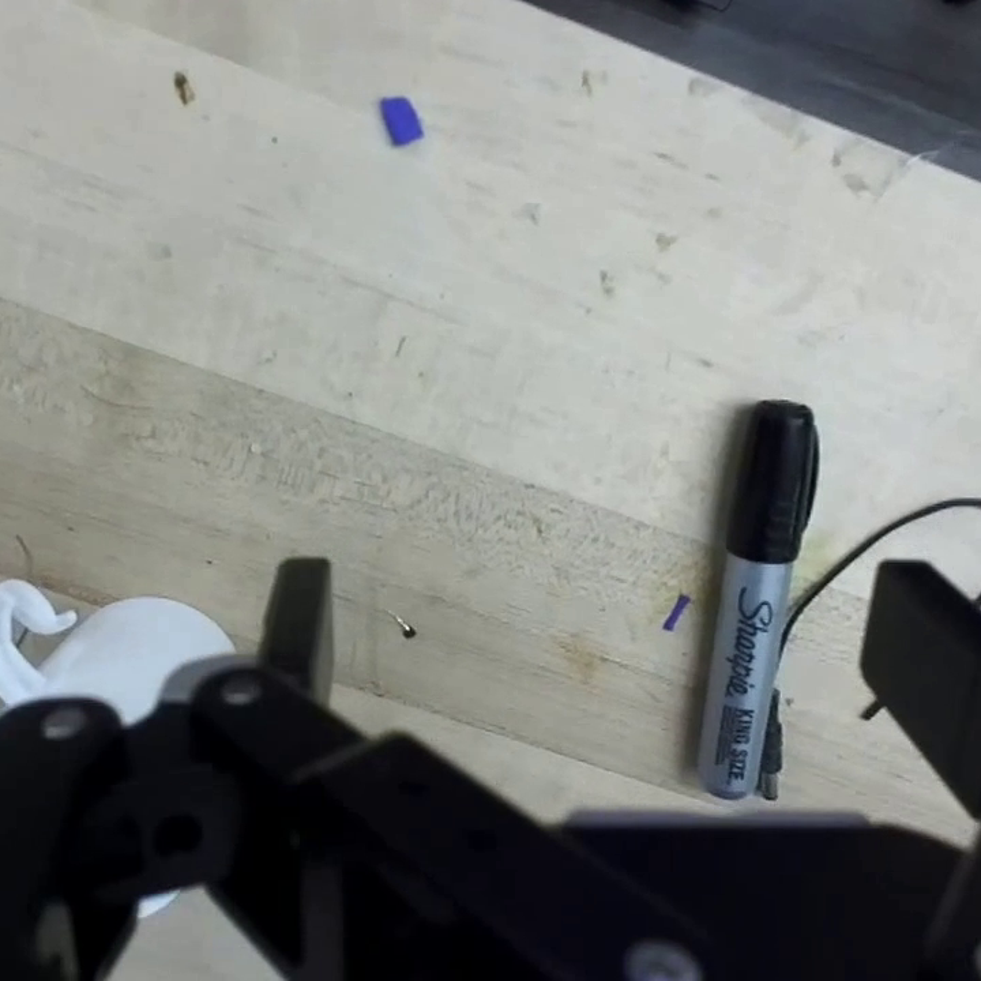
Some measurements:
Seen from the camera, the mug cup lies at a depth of 301 millimeters.
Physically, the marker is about 140 millimeters in length.
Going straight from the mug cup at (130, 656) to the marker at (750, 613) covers 198 millimeters.
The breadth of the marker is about 21 millimeters.
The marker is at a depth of 327 millimeters.
